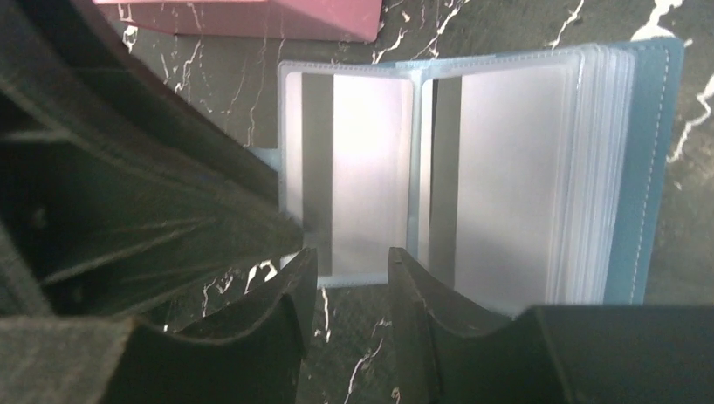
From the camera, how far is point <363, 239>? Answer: 16.6 cm
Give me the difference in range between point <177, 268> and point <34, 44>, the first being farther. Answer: 4.8 cm
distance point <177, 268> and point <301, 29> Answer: 11.1 cm
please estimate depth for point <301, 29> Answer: 16.6 cm
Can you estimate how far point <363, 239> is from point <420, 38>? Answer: 9.2 cm
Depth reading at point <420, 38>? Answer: 16.8 cm
